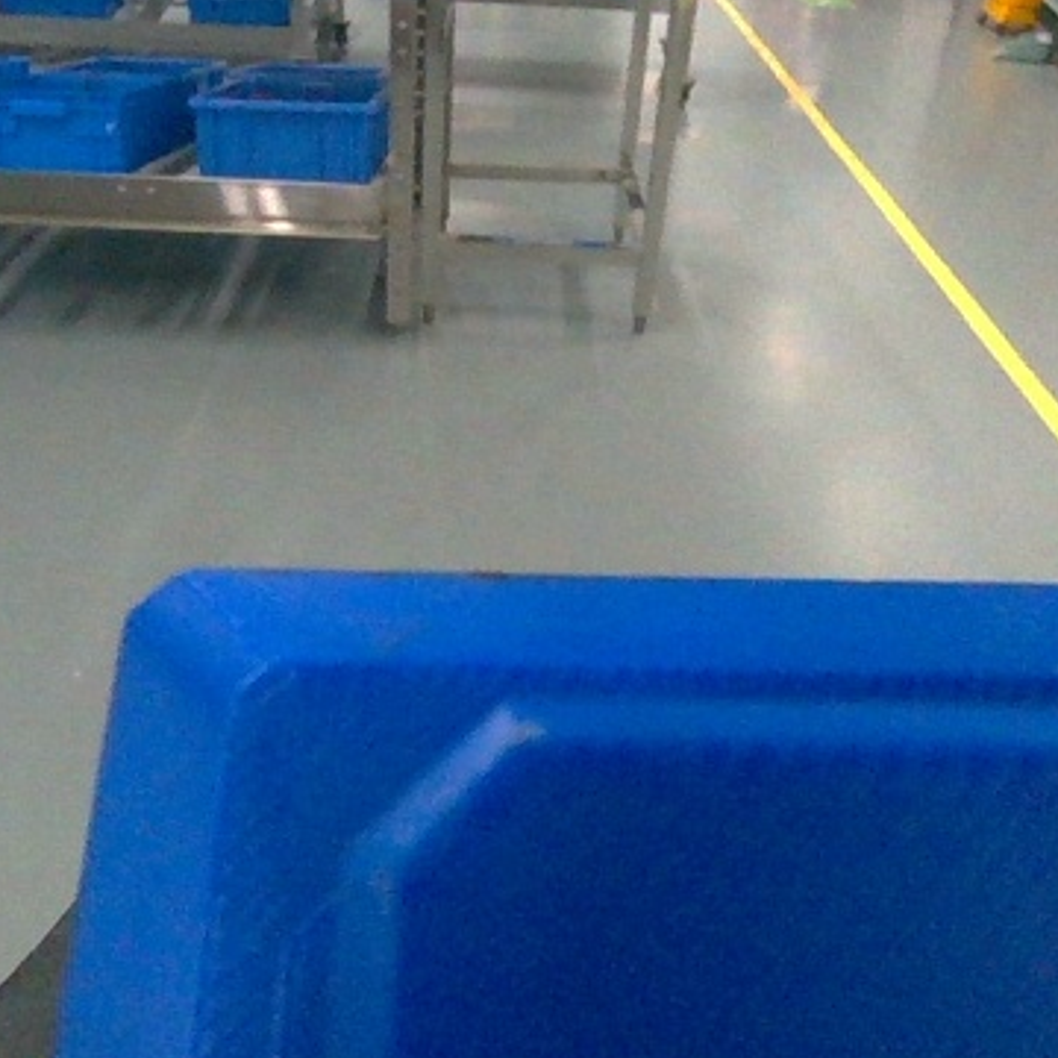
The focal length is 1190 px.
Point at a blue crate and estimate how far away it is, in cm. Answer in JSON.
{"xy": [265, 142], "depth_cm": 225.9}
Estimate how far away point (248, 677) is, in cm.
7.5
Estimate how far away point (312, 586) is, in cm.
8.8
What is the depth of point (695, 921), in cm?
5.9
